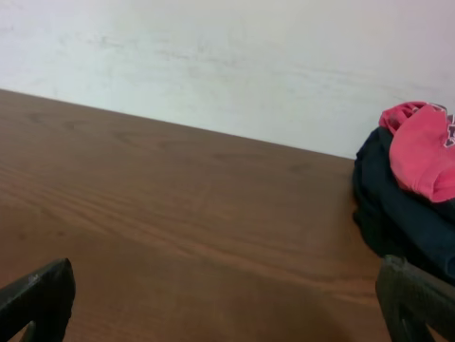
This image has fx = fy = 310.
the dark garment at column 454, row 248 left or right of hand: right
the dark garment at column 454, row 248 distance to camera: 286 mm
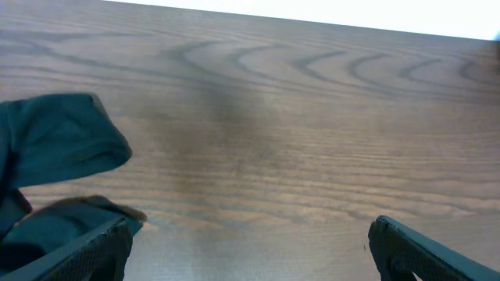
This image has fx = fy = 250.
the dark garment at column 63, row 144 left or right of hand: left
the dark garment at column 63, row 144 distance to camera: 287 mm
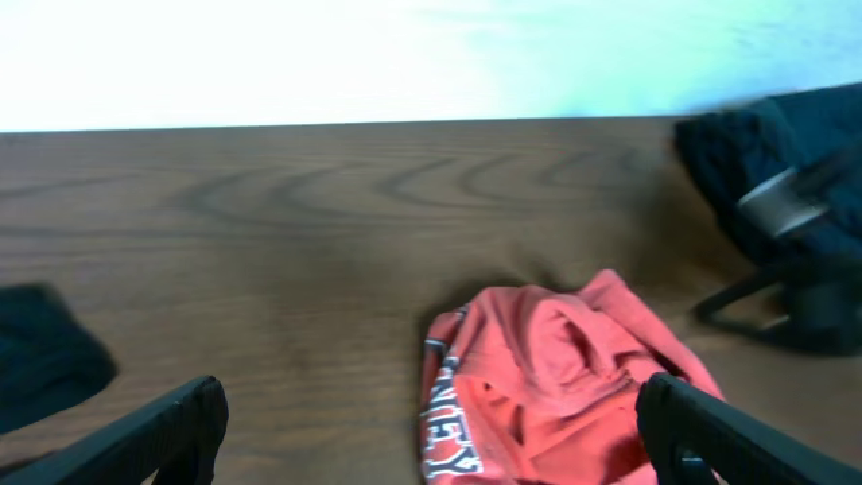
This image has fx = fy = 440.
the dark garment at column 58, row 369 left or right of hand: left
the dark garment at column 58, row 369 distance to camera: 310 mm
